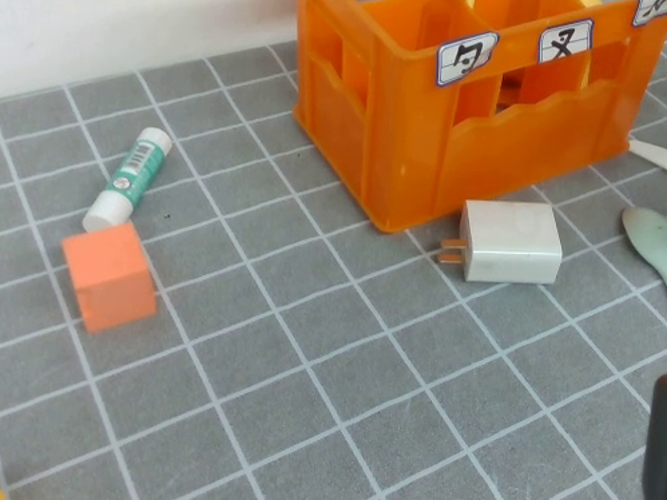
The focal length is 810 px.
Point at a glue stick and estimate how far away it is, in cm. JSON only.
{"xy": [127, 178], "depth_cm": 48.6}
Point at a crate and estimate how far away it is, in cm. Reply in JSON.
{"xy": [477, 72], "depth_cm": 44.3}
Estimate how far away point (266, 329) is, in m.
0.441
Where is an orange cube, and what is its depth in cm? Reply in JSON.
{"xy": [107, 278], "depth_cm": 41.0}
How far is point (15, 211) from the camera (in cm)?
48.5
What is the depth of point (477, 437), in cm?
40.6
